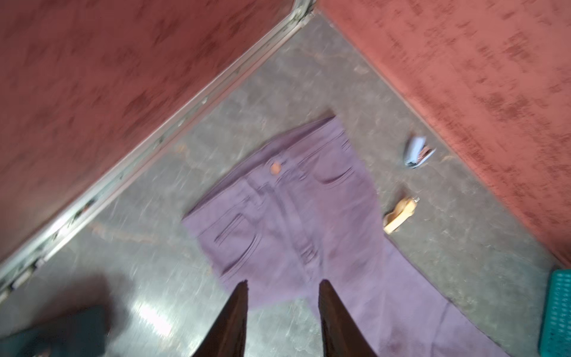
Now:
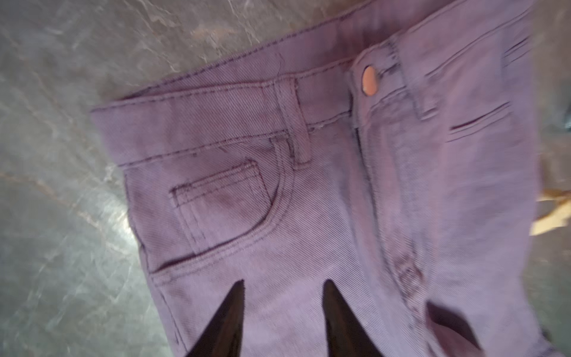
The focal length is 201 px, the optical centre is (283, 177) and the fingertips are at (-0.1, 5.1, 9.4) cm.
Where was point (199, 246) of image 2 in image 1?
[232, 258]
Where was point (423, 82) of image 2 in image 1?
[296, 166]
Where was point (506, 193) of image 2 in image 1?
[364, 207]
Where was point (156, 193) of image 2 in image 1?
[209, 244]
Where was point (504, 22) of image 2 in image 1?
[333, 138]
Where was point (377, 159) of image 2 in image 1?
[284, 199]
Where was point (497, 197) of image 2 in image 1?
[362, 210]
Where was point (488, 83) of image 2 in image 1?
[339, 160]
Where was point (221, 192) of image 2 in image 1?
[233, 231]
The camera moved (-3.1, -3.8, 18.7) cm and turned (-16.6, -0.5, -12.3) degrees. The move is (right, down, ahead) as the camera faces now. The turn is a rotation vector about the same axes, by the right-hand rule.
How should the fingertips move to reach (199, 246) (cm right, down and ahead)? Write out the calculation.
Same point in image 1: (232, 258)
Lens distortion: small, but non-square pixels can throw off triangulation
Depth ≈ 13.9 cm
Right of the camera ≈ -5.8 cm
Down from the camera ≈ 4.5 cm
From the fingertips = (right, down, depth) - fingertips = (-5.8, 4.5, 13.9) - (-0.1, 5.1, 9.4) = (-5.7, -0.6, 4.5) cm
Would closing now pinch that exact spot? no
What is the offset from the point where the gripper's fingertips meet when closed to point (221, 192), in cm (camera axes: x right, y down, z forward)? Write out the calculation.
Same point in image 1: (233, 231)
Lens distortion: small, but non-square pixels can throw off triangulation
Depth ≈ 13.7 cm
Right of the camera = (x - centre x) × depth / focal length = (221 - 283) × 13.7 / 201 = -4.2 cm
Down from the camera = (y - centre y) × depth / focal length = (192 - 177) × 13.7 / 201 = 1.0 cm
From the fingertips = (right, down, depth) - fingertips = (-4.2, 1.0, 13.7) - (-0.1, 5.1, 9.4) = (-4.1, -4.1, 4.3) cm
Would closing now pinch that exact spot? no
